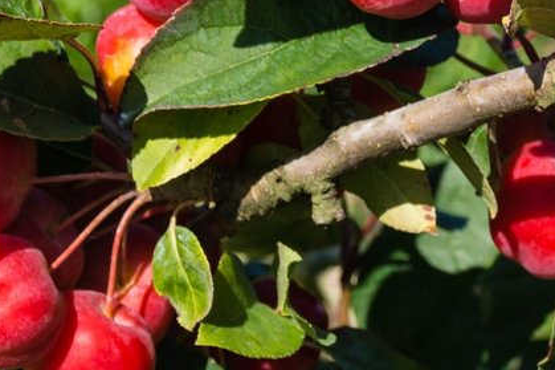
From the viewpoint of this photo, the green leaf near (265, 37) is 543 millimeters away.
